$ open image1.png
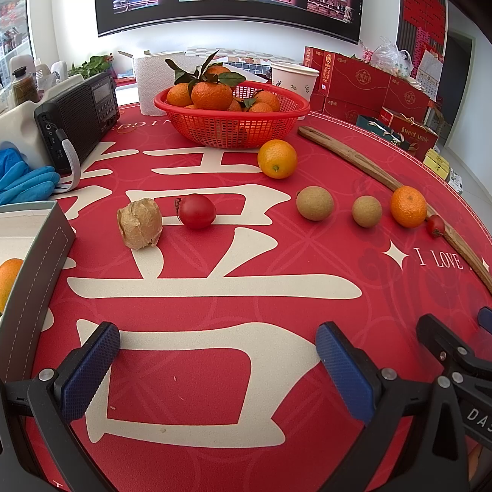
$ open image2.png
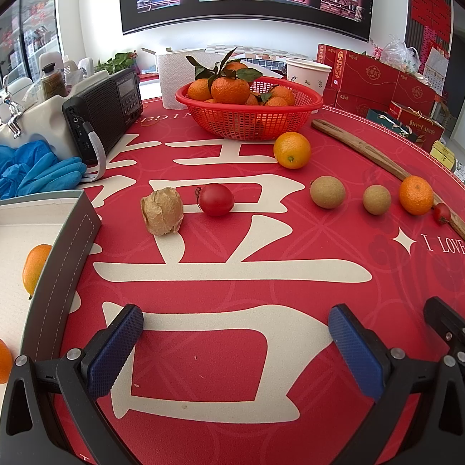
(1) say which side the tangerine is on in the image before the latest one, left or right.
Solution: Right
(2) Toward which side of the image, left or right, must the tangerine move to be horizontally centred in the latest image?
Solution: Left
